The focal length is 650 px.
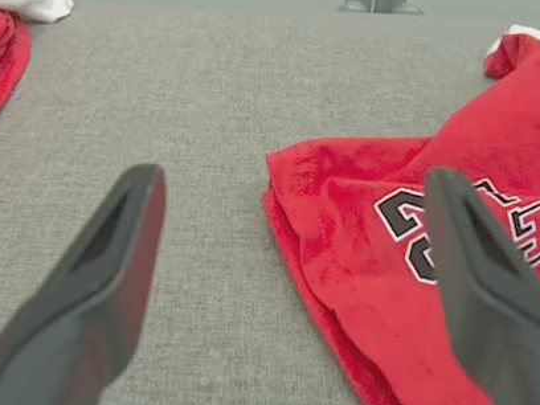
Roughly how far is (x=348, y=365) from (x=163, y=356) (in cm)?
5.9

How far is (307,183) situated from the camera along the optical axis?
249mm

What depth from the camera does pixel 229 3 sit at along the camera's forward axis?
0.749m

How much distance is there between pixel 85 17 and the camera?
0.412 m

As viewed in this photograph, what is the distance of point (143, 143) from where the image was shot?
0.291 metres

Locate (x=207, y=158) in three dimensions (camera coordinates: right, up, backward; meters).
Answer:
(-0.028, 0.020, -0.285)

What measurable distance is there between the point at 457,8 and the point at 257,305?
646 mm

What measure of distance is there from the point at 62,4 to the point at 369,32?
201mm

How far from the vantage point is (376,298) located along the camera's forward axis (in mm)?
223

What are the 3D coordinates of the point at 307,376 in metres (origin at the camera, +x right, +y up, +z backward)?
(0.012, -0.055, -0.208)

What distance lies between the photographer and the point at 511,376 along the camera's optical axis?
0.075m

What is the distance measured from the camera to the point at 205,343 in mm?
216

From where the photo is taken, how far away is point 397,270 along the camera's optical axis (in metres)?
0.232

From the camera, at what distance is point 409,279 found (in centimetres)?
23.0

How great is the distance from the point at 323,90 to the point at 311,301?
0.475 ft

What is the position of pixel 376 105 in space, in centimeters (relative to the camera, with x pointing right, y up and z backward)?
(5.3, 4.9, -32.1)

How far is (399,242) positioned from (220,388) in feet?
0.266
